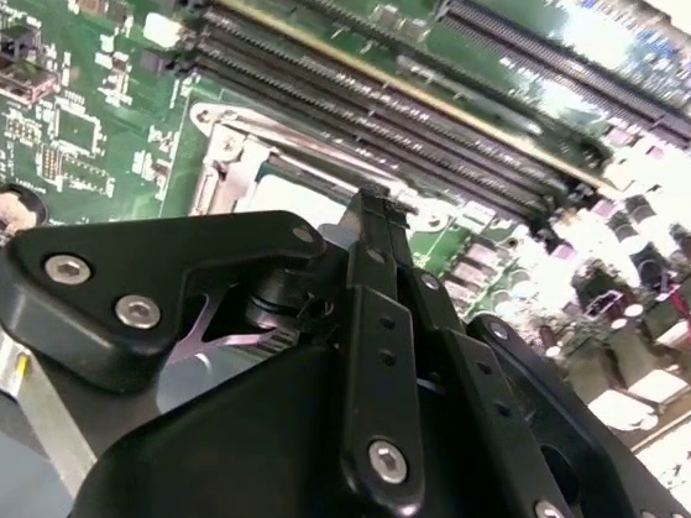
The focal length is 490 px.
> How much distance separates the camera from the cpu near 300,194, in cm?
About 18.2 centimeters from the camera.
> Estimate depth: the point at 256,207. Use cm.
Its depth is about 18.7 centimeters.
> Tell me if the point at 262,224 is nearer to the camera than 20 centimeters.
yes
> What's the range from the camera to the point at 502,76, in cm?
Approximately 15.5 centimeters.
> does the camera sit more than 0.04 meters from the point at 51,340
yes
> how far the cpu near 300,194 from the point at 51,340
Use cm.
About 12.2 centimeters.
